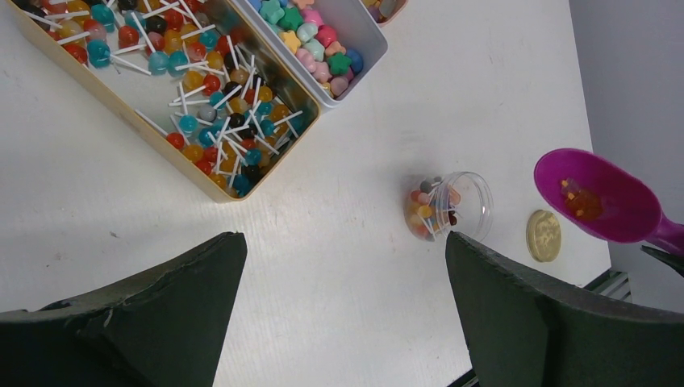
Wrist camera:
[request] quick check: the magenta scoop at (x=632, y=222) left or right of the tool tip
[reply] The answer is right.
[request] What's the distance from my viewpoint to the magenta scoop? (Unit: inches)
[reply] The magenta scoop sits about 11.6 in away.
